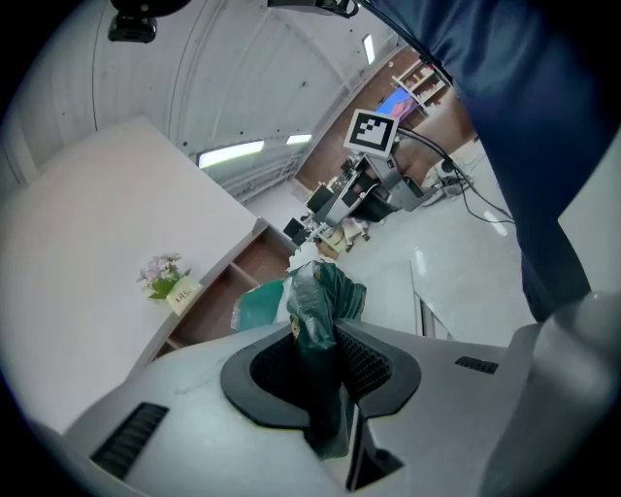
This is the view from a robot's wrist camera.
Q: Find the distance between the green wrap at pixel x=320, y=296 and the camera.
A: 10cm
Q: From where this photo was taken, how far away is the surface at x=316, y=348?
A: 8cm
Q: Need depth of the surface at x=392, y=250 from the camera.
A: 182cm
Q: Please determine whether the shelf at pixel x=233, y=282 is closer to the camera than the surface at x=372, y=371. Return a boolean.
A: False
